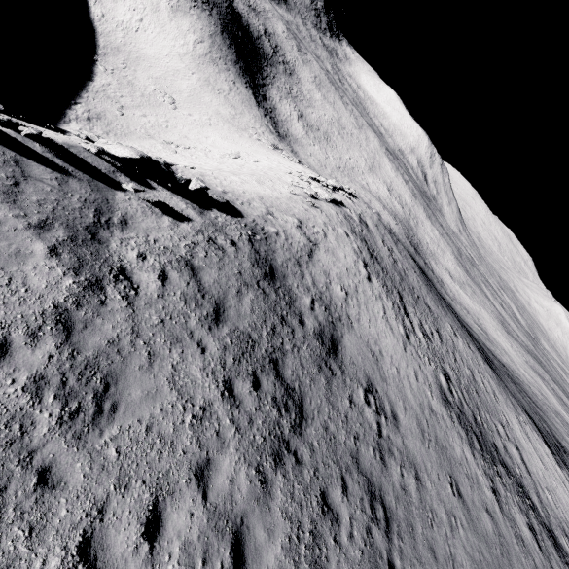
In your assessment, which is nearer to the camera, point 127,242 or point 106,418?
point 106,418

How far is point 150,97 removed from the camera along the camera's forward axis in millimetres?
51887

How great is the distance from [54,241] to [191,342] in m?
4.07

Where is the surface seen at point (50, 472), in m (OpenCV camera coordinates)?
(-3.81, 3.05, 5.07)

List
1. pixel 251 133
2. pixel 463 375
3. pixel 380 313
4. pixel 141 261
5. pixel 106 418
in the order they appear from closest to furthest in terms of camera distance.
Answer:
1. pixel 106 418
2. pixel 141 261
3. pixel 380 313
4. pixel 463 375
5. pixel 251 133

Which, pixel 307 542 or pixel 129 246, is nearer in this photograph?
pixel 307 542

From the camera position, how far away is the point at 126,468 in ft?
19.1

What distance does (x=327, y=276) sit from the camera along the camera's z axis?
17.0 metres

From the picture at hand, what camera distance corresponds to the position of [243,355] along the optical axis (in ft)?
31.0

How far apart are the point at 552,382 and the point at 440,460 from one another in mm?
86996

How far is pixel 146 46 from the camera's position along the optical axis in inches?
2258

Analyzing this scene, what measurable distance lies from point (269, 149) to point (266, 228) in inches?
1695

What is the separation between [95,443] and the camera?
18.7 ft

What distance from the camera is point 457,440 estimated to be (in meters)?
16.8

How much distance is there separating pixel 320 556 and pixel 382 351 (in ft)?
34.3

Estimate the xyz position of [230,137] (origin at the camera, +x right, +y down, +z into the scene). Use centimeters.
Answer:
(-897, -2431, 5184)

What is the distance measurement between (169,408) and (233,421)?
1.74 m

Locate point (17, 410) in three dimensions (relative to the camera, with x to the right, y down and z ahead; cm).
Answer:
(-446, 211, 522)

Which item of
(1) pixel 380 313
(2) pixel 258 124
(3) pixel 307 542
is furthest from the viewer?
(2) pixel 258 124

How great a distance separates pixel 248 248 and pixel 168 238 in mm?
3529

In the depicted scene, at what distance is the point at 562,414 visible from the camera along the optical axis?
58584mm

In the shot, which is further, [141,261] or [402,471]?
[402,471]

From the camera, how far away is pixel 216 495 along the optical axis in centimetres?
663
